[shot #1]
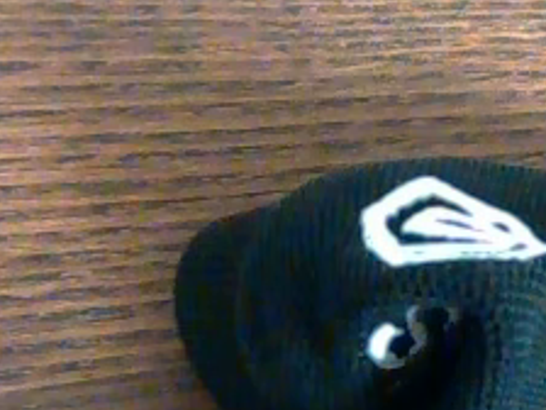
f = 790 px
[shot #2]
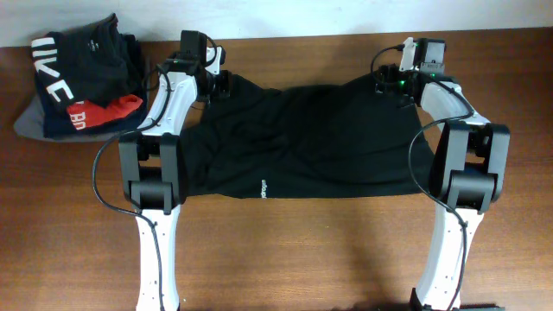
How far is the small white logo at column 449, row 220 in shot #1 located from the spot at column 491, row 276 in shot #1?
0.3 inches.
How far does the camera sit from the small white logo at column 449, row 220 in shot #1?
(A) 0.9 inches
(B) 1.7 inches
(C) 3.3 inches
(C)
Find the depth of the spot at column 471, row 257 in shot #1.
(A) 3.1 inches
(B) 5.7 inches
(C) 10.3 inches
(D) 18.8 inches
(A)
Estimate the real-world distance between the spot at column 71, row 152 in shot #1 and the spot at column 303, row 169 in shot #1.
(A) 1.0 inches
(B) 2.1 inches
(A)
